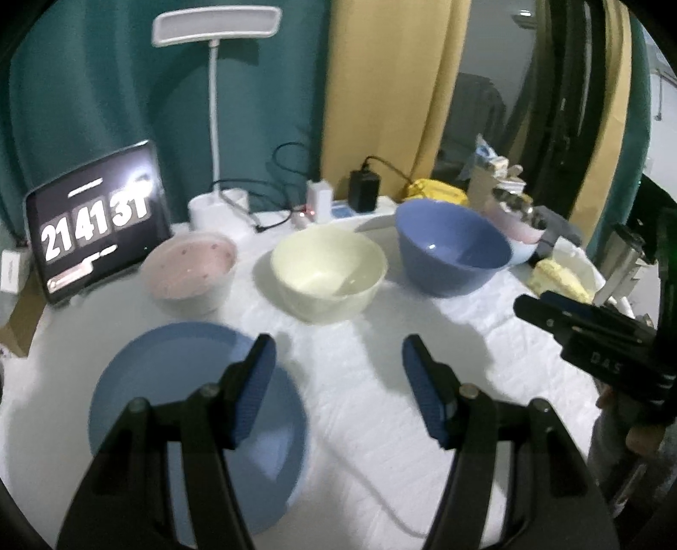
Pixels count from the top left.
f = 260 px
So how much further back is pixel (491,105) than pixel (265,172), then in metres? Round it. 0.52 metres
Could you estimate how far pixel (378,373) is from the camera in metres? Round it. 0.25 metres
From this vantage point, how far off is pixel (321,351) in metres? Round it. 0.26 metres
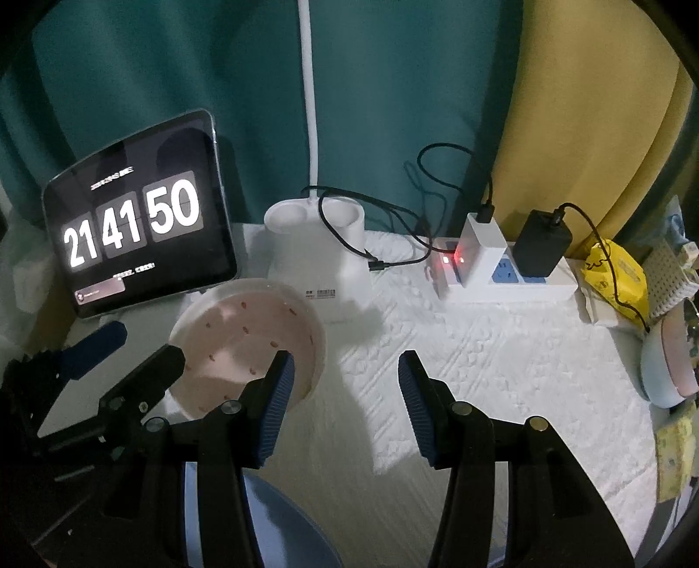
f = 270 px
Could you estimate how far pixel (427,247) is from the camera in metres? Round it. 0.27 metres
From this vantage point, how far off is pixel (367,503) in metres? Round it. 0.15 metres
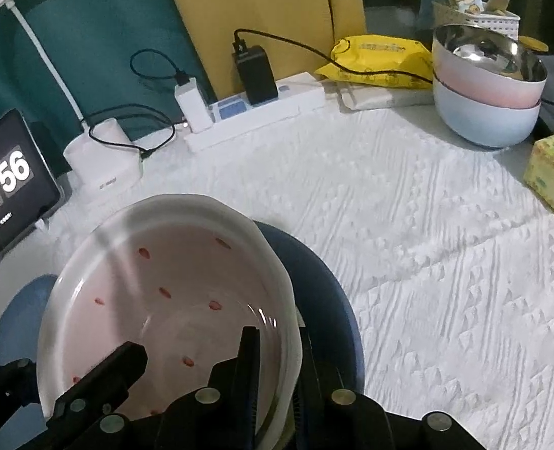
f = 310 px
Could you estimate how far pixel (480,41) is from the camera in metres? Round it. 0.23 metres
From this vantage point, how far off is pixel (464,190) in metres? Round it. 0.24 metres
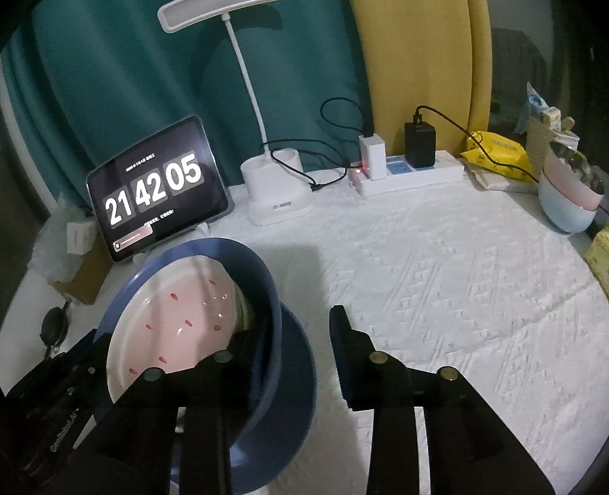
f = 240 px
Could you estimate how far pixel (319,312) is from the camera in metres? Round it. 0.23 metres
From this vantage point, how far off is pixel (374,188) in metres? Round it. 0.34 metres
